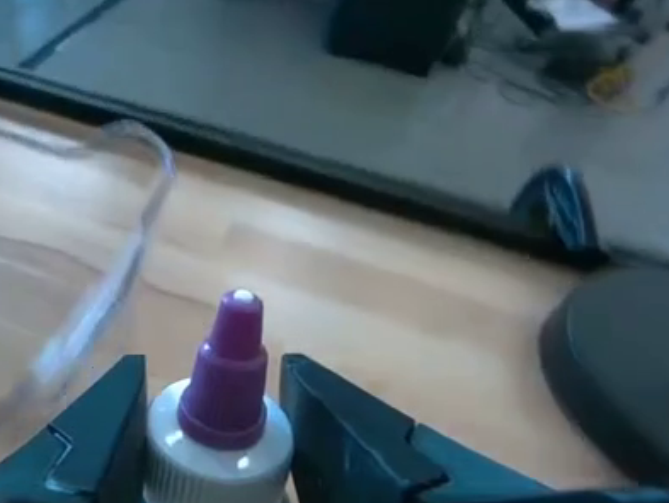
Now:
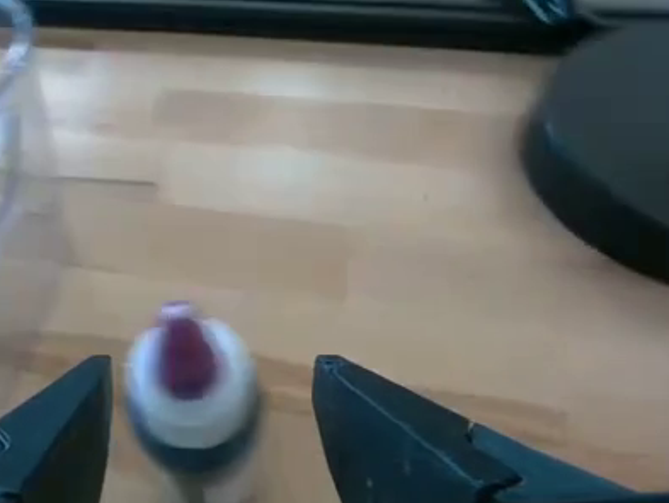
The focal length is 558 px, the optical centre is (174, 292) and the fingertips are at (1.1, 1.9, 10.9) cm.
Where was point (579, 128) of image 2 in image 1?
[601, 349]
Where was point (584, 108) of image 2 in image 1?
[604, 329]
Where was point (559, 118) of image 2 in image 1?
[581, 335]
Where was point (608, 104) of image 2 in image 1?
[624, 332]
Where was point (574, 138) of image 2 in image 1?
[596, 357]
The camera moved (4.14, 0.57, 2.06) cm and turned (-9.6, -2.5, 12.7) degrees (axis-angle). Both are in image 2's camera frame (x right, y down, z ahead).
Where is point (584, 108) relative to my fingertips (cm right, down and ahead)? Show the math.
Same point in image 1: (604, 329)
Lens distortion: small
Corrected for the turn = (604, 329) rotated by (9.6, 2.5, -12.7) degrees = (639, 132)
Disparity in x = 639 - 584 = 55 px
Pixels from centre = 639 - 174 = 465 px
Depth = (focal length * move right - pixels from centre * move ahead) / disparity = (558 * 4.14 - 465 * 2.06) / 55 = (2310.12 - 957.9) / 55 = 1352.22 / 55 = 24.6 cm
Right of the camera ≈ 18.4 cm
Down from the camera ≈ -8.2 cm
From the fingertips = (right, down, depth) - fingertips = (18.4, -8.2, 24.6) - (1.1, 1.9, 10.9) = (17.3, -10.1, 13.7) cm
Between the fingers? no
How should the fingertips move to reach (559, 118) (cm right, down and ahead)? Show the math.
Same point in image 1: (581, 335)
Lens distortion: small
Corrected for the turn = (581, 335) rotated by (9.6, 2.5, -12.7) degrees = (615, 144)
Disparity in x = 615 - 559 = 56 px
Pixels from centre = 615 - 174 = 441 px
Depth = (focal length * move right - pixels from centre * move ahead) / disparity = (558 * 4.14 - 441 * 2.06) / 56 = (2310.12 - 908.46) / 56 = 1401.66 / 56 = 25.0 cm
Right of the camera ≈ 17.5 cm
Down from the camera ≈ -7.9 cm
From the fingertips = (right, down, depth) - fingertips = (17.5, -7.9, 25.0) - (1.1, 1.9, 10.9) = (16.4, -9.8, 14.1) cm
Between the fingers? no
